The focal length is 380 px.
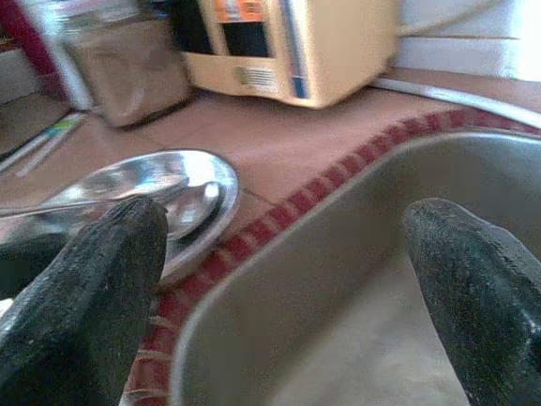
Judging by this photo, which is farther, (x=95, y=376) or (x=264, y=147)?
(x=264, y=147)

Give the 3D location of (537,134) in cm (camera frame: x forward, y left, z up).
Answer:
(27.8, -20.2, 5.2)

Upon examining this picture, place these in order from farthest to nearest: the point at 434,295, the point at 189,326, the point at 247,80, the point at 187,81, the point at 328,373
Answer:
the point at 187,81, the point at 247,80, the point at 328,373, the point at 189,326, the point at 434,295

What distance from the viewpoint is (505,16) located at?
0.328m

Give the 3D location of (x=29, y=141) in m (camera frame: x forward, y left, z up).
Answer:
(0.486, 0.321, 0.083)

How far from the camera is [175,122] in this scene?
442 mm

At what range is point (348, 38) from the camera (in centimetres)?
32.8

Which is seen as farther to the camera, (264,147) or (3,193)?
(3,193)

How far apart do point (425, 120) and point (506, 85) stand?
9.0cm

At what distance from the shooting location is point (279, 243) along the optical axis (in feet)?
0.867

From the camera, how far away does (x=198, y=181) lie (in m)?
0.283

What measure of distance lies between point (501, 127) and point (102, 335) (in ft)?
1.078

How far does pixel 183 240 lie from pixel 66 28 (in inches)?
12.88

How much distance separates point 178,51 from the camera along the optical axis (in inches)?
17.48

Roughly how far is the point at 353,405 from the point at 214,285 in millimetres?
167

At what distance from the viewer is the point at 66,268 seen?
6.4 centimetres

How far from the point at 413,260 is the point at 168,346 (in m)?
0.159

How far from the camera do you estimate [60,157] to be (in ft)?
1.436

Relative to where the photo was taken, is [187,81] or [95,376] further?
[187,81]

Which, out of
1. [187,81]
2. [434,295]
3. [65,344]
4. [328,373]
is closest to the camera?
[65,344]

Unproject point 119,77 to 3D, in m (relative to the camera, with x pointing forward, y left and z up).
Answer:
(0.414, 0.171, 0.143)

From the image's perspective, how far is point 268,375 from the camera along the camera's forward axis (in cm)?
30.1
